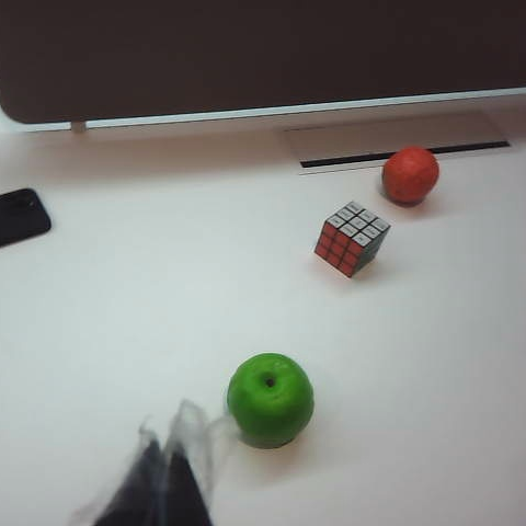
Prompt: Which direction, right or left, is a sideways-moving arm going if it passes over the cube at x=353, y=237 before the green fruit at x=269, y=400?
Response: left

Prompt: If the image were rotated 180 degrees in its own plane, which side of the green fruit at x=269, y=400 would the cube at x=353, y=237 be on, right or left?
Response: left

